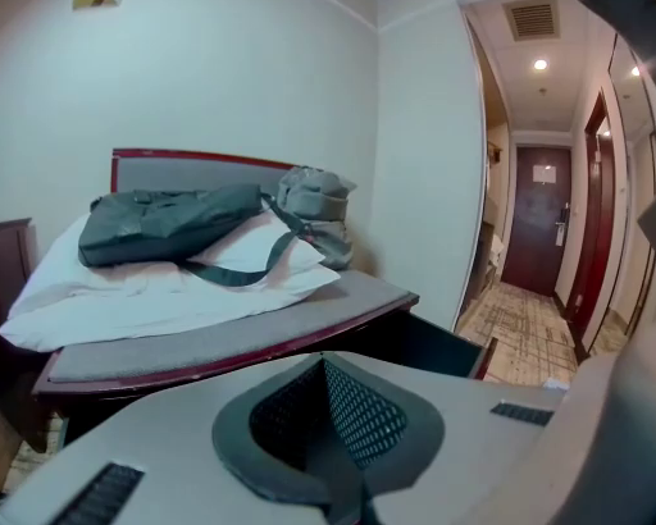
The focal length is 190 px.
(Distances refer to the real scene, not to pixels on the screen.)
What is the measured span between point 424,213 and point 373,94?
2.817 ft

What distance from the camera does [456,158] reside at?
80.7cm

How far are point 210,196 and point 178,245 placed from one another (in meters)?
0.15

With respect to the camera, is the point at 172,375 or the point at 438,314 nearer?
the point at 172,375

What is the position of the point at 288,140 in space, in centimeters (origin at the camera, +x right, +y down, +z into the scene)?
(-17.4, -56.0, 78.4)

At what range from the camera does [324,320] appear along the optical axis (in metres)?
0.41

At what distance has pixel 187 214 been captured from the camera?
35.8cm

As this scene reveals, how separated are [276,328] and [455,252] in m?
0.93

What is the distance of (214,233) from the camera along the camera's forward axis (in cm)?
41.1

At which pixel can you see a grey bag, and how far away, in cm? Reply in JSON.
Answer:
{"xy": [191, 222], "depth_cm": 34.8}

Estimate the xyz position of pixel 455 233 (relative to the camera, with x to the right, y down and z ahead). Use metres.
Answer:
(0.640, -0.141, 0.877)

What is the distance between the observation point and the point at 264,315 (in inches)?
15.02

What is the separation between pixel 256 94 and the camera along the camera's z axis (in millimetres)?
631

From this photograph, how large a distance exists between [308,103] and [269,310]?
966 millimetres

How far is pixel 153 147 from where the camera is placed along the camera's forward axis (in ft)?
1.53

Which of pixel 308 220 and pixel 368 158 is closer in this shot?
pixel 308 220

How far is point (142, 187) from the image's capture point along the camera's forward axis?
0.47m

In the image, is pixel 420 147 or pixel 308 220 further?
pixel 420 147
